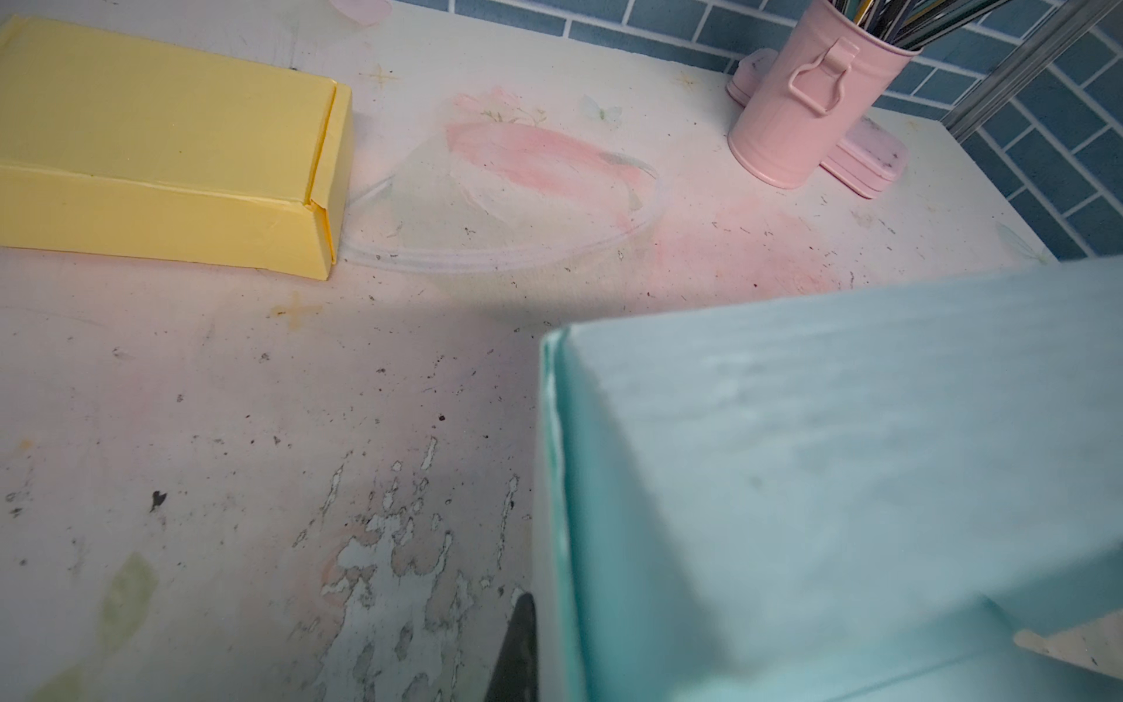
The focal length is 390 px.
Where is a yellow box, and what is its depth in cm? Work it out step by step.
Position in the image: (173, 152)
Opposite edges: (158, 258), (180, 47)
Span in pixels = sqrt((180 - 158)**2 + (258 - 47)**2) = 212 px
Real span ~ 11.2 cm
Distance from the camera = focal length * real span / span in pixels = 390 * 11.2 / 212 = 20.6 cm
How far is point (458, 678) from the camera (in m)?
0.166
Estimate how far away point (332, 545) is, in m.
0.175
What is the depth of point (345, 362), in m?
0.212
